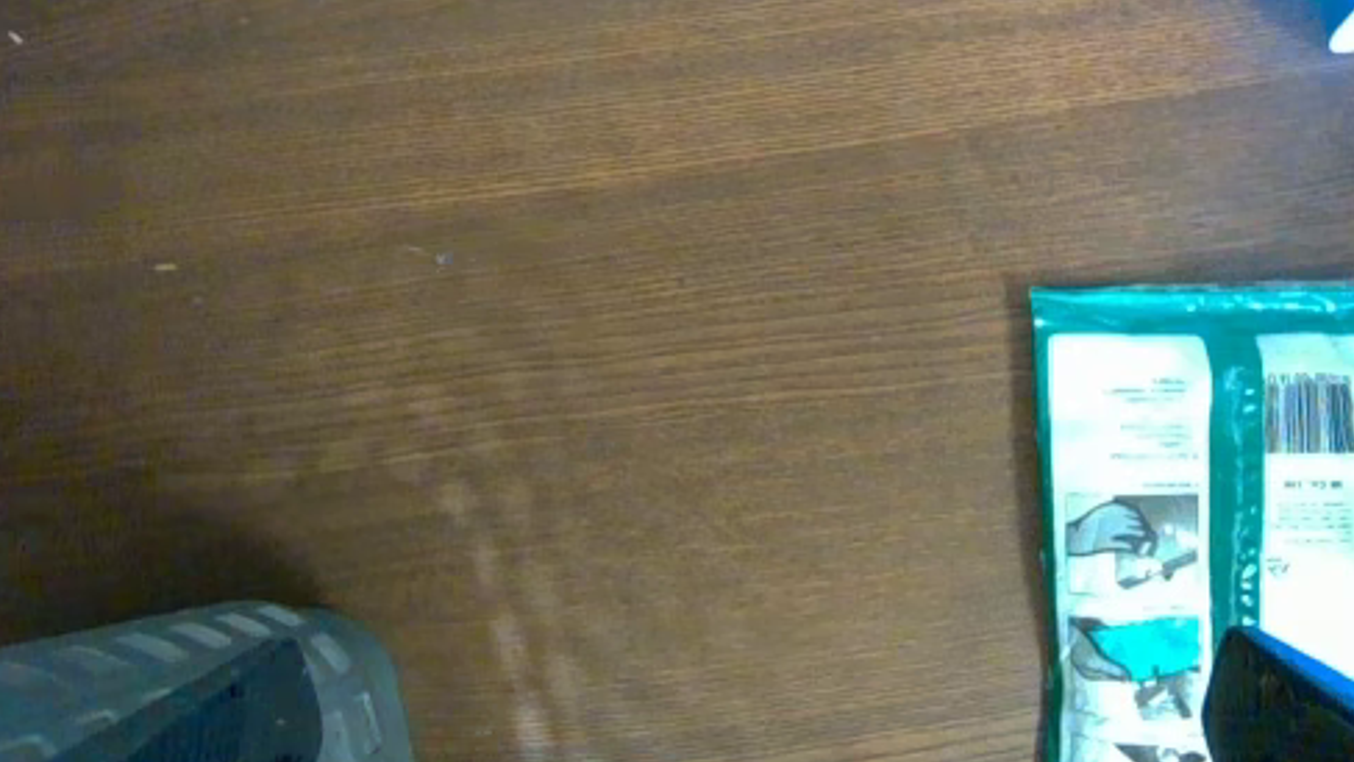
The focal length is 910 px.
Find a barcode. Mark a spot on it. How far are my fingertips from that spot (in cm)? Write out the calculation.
Where the fingertips would meet: at (760, 686), depth ~ 9.5 cm
Barcode: at (1310, 421), depth ~ 34.6 cm
Forward = object depth - fingertip depth = 34.6 - 9.5 = 25.1 cm
Right of the fingertips ~ 21.0 cm
Down from the fingertips ~ -1.3 cm
Straight-line distance = sqrt(forward**2 + right**2 + down**2) = sqrt(25.1**2 + 21.0**2 + (-1.3)**2) = 32.8 cm
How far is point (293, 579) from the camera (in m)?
0.389
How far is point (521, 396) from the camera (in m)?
0.385
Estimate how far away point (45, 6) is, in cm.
40.8
